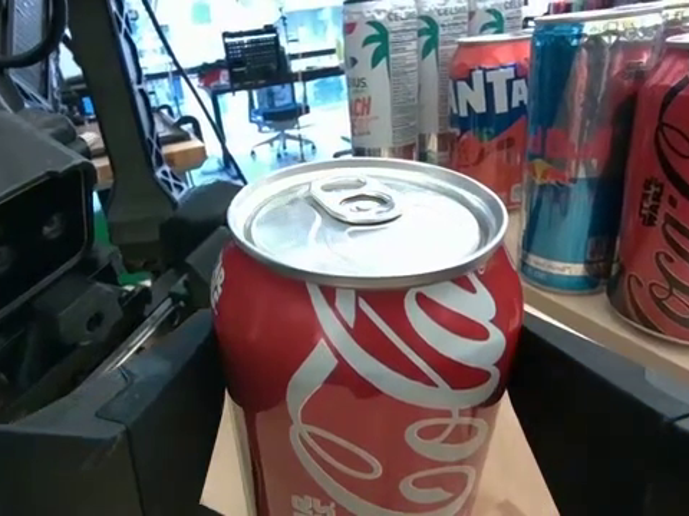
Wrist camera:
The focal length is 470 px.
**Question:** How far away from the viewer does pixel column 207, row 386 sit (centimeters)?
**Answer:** 8.6 cm.

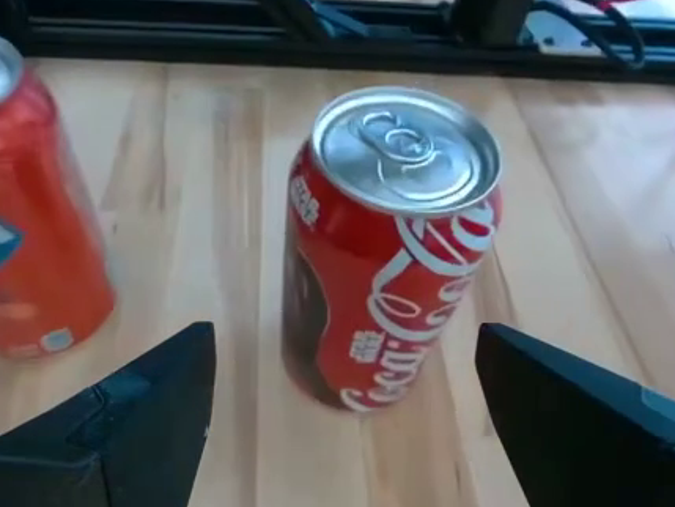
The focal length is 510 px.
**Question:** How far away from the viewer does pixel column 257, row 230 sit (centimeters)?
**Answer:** 28.1 cm.

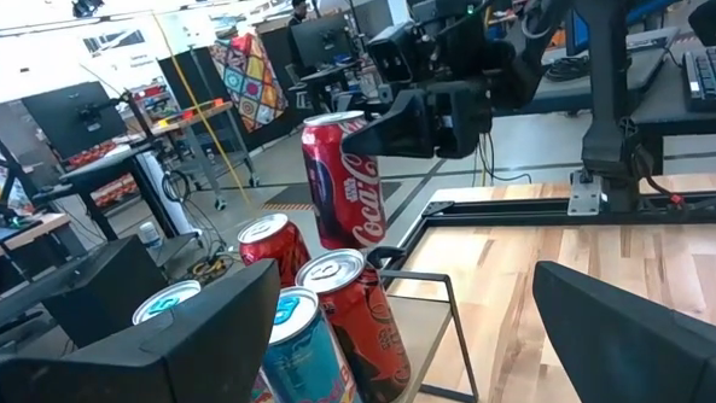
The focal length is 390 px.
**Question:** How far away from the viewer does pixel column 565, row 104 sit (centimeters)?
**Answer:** 96.3 cm.

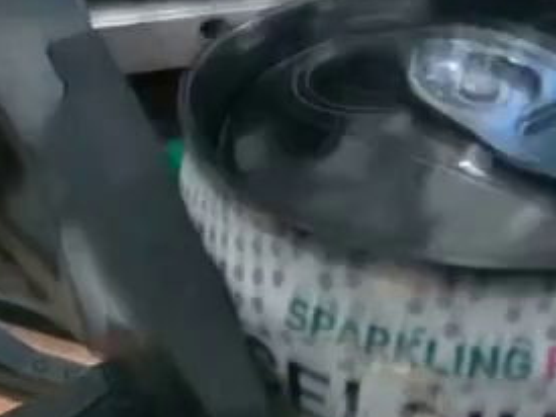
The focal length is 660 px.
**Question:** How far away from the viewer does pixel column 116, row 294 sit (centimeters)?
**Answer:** 6.5 cm.

